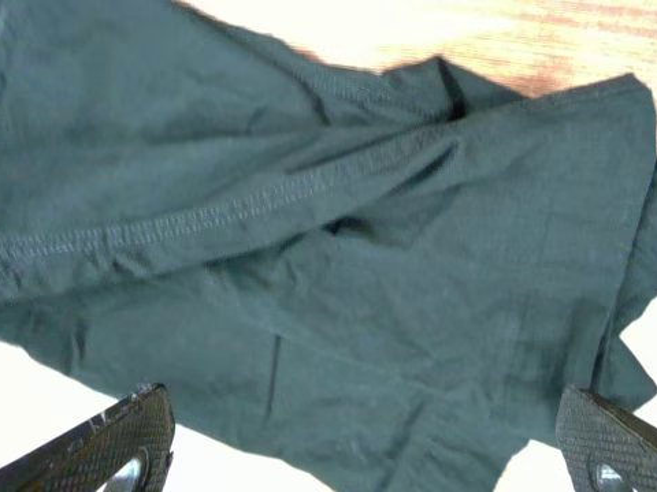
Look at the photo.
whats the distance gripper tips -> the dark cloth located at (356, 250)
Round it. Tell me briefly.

roughly 0.15m

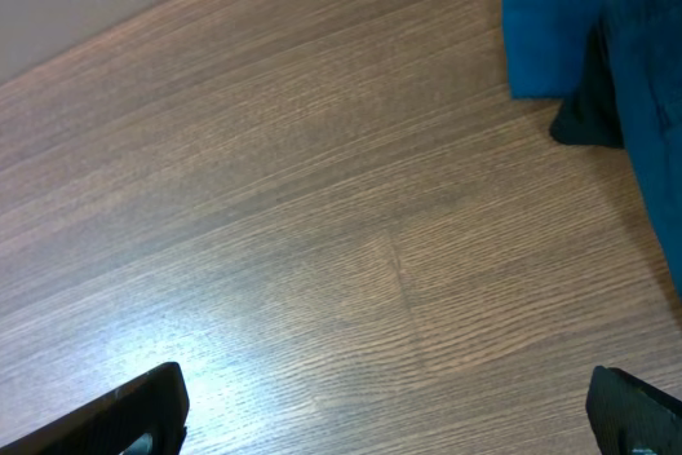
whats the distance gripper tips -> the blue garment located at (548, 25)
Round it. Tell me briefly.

roughly 0.27m

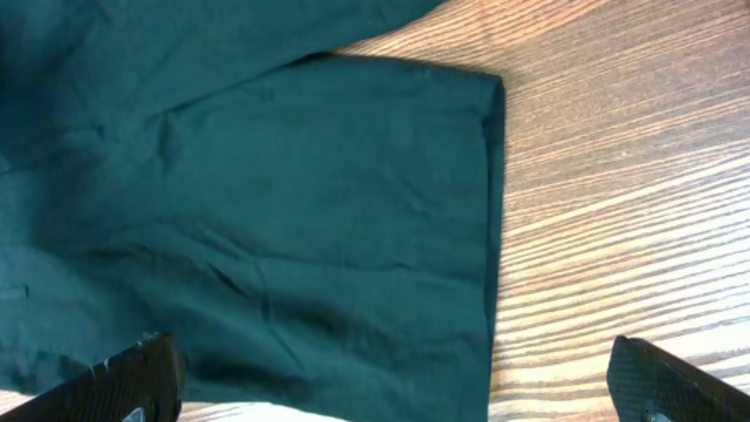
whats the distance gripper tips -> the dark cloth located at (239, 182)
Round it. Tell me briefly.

roughly 0.30m

